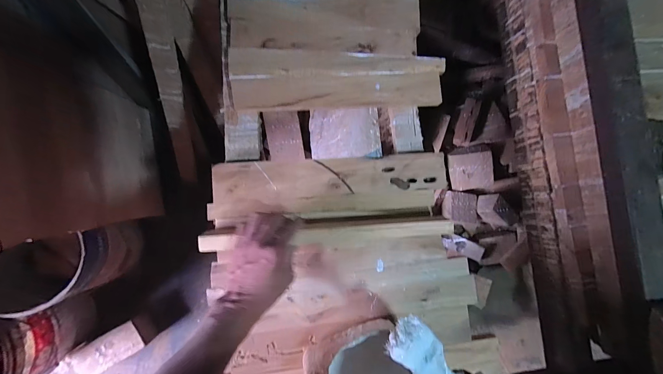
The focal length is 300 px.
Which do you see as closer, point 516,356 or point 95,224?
point 95,224

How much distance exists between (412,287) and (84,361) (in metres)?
1.175

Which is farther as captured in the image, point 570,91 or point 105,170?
point 105,170

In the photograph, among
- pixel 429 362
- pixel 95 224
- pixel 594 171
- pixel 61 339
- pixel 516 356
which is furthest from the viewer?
pixel 516 356

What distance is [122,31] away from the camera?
935mm

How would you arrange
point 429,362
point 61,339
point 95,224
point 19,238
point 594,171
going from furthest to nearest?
point 61,339
point 95,224
point 19,238
point 594,171
point 429,362

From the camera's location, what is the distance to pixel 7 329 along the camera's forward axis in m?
0.781

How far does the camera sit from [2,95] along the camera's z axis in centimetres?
63.3

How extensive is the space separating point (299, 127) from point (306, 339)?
2.494 ft

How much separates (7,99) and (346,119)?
0.822 metres

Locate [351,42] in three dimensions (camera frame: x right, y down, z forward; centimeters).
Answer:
(3.6, -26.5, 54.5)

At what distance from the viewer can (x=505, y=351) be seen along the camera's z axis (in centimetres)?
130.5

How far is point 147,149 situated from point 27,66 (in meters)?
0.431

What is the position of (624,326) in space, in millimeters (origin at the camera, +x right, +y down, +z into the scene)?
(505, 240, 513)

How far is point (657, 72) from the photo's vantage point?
62.4 cm

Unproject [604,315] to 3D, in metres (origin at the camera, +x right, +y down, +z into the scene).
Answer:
(0.520, 0.243, 0.566)

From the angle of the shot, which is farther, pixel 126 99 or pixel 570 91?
pixel 126 99

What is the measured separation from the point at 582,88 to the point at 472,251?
809 millimetres

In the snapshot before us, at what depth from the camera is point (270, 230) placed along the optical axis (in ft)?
1.375

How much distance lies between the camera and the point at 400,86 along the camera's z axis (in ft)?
1.796

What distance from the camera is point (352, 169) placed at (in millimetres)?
525

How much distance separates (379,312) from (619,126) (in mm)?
495

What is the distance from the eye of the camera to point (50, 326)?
0.896 m
